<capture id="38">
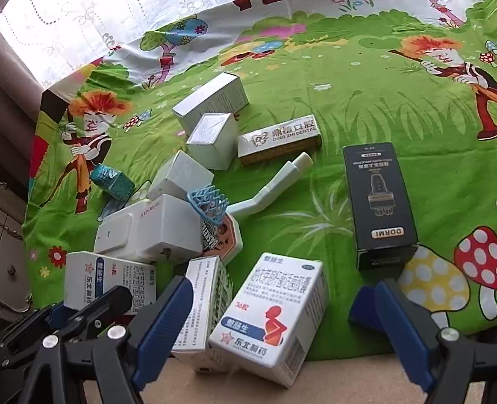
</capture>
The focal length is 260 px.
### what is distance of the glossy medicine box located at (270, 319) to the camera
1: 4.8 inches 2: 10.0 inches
1

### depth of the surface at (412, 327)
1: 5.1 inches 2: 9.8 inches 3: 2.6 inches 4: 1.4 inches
3

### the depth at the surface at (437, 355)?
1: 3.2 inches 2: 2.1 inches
2

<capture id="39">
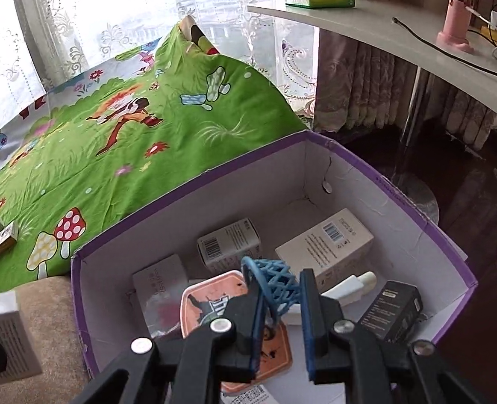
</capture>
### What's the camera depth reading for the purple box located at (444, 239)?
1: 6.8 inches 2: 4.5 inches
1

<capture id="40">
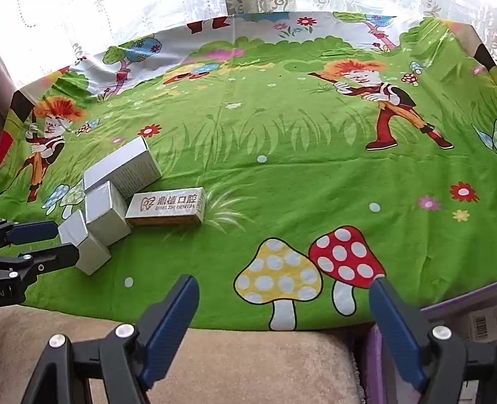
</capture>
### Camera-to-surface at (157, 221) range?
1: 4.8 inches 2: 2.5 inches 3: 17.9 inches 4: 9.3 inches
4

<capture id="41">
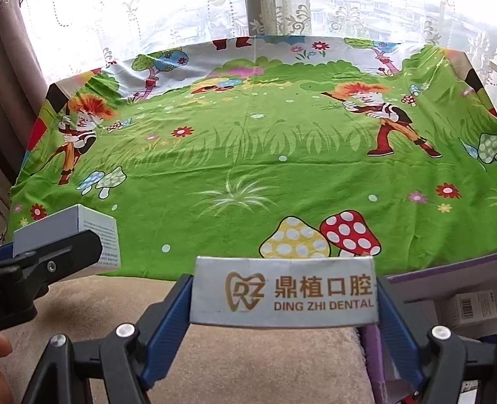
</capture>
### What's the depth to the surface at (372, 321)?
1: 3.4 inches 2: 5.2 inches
1

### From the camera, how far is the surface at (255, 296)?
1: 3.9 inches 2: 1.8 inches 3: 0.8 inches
1

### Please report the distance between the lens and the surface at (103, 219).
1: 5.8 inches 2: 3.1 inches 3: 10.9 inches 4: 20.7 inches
1

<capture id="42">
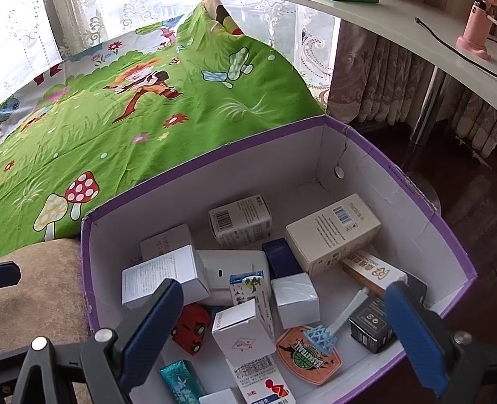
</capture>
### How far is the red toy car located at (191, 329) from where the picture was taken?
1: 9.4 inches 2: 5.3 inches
1

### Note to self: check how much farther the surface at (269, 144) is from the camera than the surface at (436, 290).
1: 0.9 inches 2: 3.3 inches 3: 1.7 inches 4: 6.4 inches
2

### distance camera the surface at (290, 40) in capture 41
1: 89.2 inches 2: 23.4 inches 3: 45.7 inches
2

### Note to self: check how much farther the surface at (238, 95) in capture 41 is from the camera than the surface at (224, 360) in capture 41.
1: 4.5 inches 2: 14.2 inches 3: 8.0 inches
2

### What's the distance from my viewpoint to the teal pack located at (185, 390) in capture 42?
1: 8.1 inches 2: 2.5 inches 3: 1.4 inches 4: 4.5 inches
1

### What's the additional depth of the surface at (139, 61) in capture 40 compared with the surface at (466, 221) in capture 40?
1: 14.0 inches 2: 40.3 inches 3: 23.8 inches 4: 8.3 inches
1

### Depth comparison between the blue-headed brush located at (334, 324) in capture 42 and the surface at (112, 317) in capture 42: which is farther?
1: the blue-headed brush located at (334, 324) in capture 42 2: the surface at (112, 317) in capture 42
1

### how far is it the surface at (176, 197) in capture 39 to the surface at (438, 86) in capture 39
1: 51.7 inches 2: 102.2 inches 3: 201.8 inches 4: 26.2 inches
1

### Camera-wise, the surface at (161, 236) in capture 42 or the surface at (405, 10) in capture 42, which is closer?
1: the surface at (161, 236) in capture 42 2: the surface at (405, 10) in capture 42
1

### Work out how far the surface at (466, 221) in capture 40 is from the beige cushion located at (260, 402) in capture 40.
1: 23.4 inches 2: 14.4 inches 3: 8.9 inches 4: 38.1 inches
3

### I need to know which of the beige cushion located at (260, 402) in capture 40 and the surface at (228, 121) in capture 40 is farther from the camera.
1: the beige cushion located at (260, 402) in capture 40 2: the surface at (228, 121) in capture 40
2

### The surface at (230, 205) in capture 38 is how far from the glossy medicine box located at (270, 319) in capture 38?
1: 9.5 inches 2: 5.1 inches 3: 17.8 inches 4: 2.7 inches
2

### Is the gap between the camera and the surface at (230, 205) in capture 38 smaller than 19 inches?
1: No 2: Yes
2

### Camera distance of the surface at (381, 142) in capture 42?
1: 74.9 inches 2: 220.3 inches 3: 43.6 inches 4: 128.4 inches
3

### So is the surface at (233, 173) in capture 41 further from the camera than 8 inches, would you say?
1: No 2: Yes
2

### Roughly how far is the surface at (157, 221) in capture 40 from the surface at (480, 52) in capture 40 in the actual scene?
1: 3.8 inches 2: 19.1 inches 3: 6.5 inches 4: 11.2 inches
2

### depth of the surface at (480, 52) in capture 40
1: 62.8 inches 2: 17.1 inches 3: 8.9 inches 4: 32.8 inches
3

